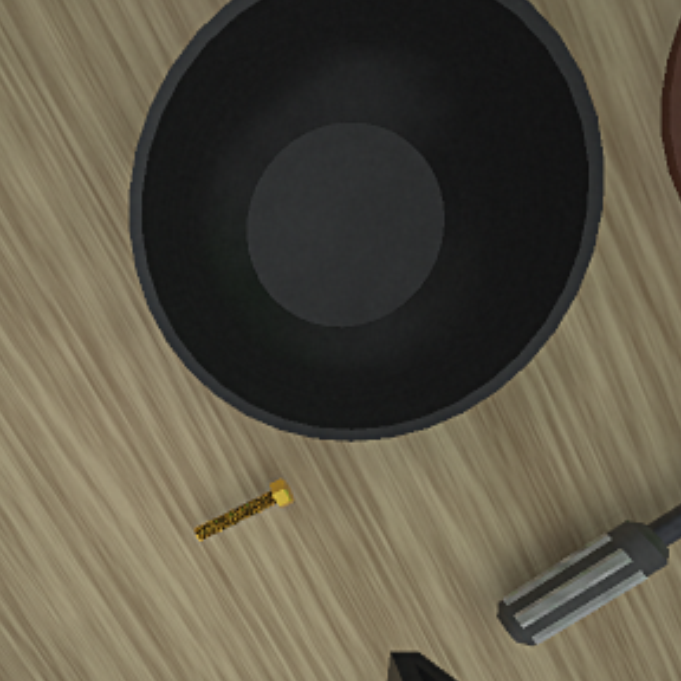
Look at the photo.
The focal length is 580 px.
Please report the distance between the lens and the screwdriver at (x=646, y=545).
17.8 centimetres

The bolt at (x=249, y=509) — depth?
17.8 centimetres

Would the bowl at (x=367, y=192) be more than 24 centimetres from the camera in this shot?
no

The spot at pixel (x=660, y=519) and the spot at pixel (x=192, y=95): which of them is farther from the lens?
the spot at pixel (x=660, y=519)

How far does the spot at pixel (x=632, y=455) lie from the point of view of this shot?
19.0 centimetres

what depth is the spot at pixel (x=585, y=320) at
18.4 centimetres

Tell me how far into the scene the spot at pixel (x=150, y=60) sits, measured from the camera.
16.6 centimetres

